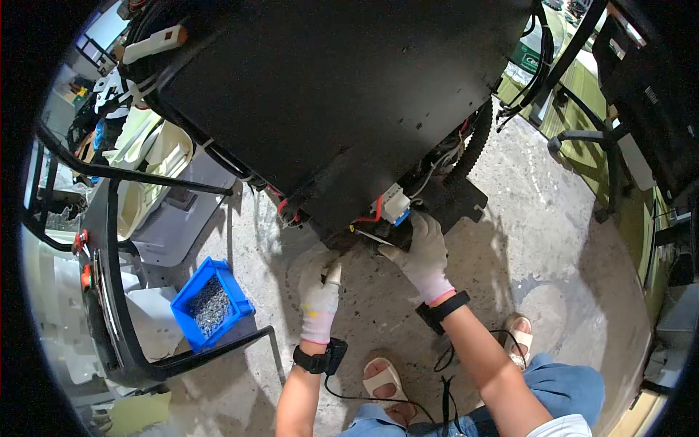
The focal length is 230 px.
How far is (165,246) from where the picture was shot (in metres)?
0.60

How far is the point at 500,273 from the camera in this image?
54.7 cm

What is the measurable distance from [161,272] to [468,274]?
42.87 inches

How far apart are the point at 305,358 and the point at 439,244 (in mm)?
280

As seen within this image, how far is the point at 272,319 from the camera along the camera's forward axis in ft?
1.88

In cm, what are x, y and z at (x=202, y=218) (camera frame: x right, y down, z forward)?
(-57.3, -4.3, 63.9)

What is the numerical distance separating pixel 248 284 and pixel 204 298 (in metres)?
0.20

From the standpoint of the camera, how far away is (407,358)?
0.53 m

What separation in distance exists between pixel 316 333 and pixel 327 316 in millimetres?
32

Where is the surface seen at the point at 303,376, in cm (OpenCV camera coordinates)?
(-9.7, 22.6, 28.5)

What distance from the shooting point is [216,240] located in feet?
2.05

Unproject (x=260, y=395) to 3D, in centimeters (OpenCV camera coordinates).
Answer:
(-34.8, 54.6, 53.4)

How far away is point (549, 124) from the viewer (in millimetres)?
590

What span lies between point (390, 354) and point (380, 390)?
4.42 inches

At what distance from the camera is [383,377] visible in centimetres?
46.0

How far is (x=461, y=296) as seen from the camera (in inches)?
13.13

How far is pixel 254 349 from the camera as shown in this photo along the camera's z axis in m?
0.56
